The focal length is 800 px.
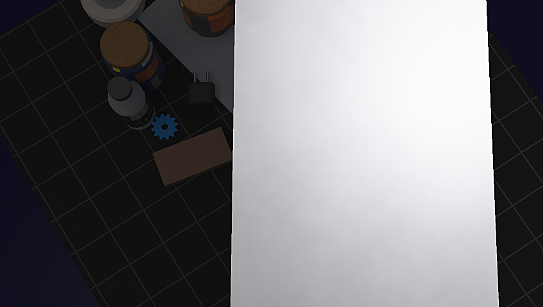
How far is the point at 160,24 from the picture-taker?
119.4 cm

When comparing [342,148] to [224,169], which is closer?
[342,148]

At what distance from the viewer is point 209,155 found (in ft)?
3.74

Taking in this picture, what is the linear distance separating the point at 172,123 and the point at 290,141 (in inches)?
20.19

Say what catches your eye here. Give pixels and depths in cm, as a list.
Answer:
- jar [132,55]: 103.9 cm
- box [193,157]: 113.9 cm
- bottle [130,103]: 104.7 cm
- gear [162,122]: 116.1 cm

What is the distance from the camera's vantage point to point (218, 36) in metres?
1.18

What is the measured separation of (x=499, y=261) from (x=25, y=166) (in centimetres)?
69.4

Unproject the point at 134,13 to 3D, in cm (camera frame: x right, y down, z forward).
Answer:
(-20.1, -20.5, 116.7)

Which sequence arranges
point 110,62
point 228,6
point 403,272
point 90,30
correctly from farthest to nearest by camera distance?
1. point 90,30
2. point 228,6
3. point 110,62
4. point 403,272

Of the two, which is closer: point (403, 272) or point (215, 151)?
point (403, 272)

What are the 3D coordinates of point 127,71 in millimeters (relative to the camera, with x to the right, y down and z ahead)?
(-191, -109, 1054)

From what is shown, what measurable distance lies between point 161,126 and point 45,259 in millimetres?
733

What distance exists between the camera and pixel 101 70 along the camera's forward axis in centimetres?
118.3

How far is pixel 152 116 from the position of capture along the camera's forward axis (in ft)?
3.79

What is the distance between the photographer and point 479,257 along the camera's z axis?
2.155ft

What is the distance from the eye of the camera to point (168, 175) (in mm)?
1134

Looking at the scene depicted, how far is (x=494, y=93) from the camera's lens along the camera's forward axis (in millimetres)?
1173

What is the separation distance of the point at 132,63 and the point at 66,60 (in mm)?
195
